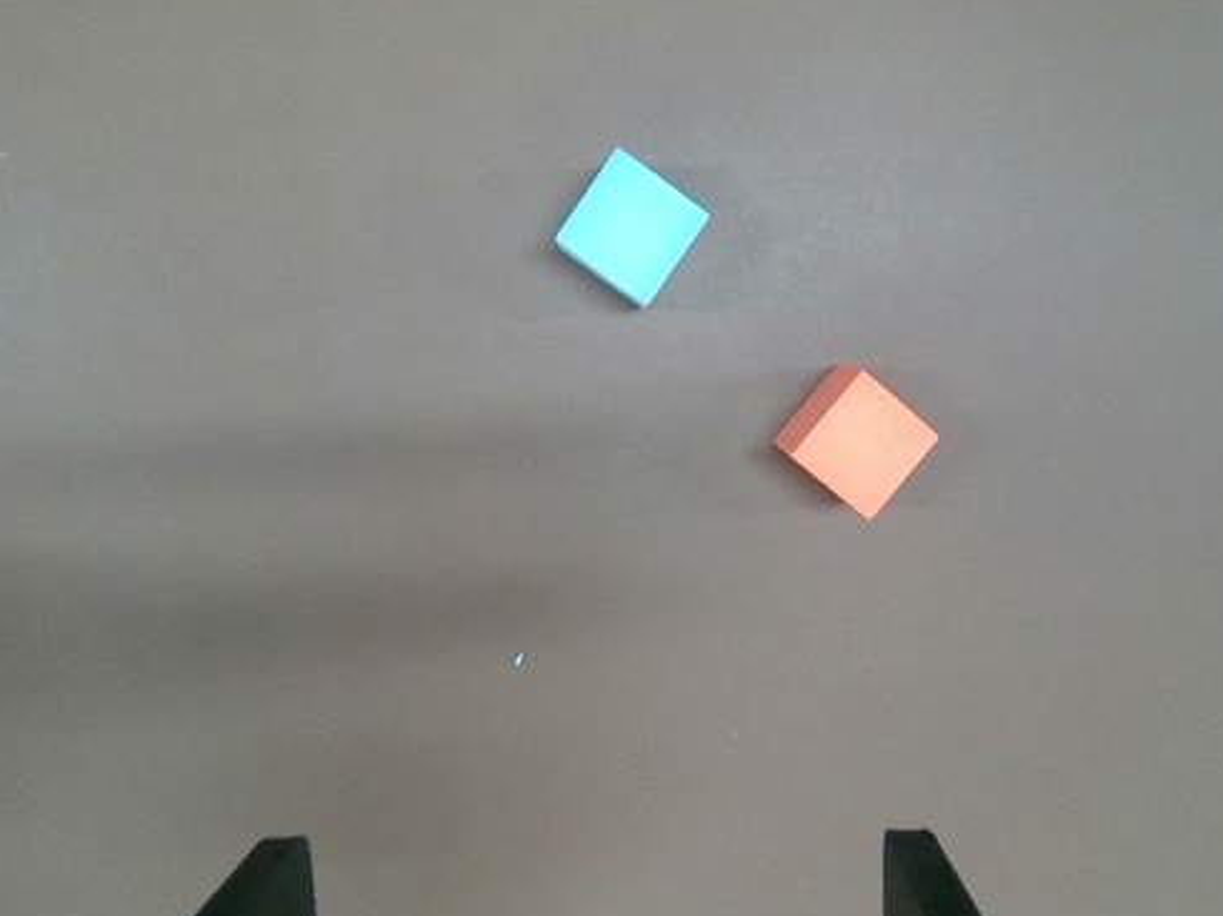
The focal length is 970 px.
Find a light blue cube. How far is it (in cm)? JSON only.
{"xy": [634, 229], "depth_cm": 51.2}
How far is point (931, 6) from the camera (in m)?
0.552
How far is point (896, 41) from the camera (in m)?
0.555
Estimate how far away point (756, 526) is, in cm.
60.2
